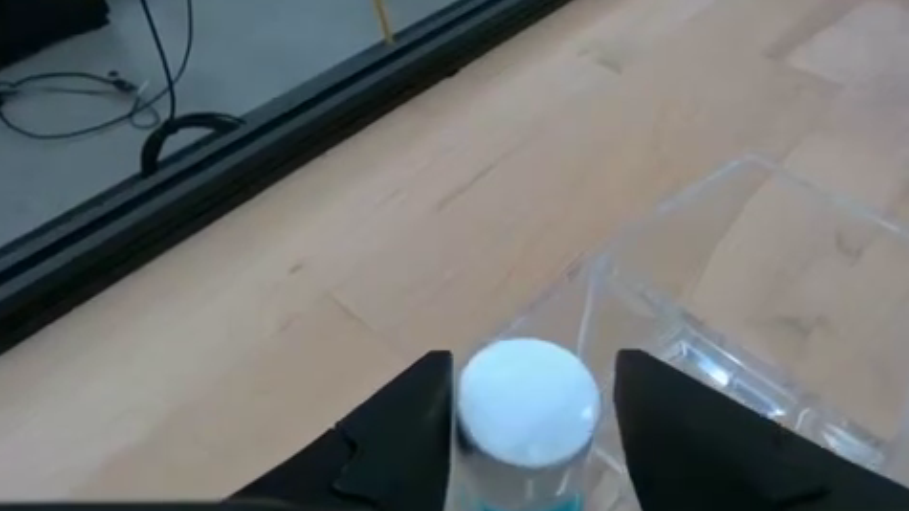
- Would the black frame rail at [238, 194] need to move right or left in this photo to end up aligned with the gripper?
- Right.
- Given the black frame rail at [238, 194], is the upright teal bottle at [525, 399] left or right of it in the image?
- Right.
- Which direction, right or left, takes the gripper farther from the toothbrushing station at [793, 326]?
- Left.
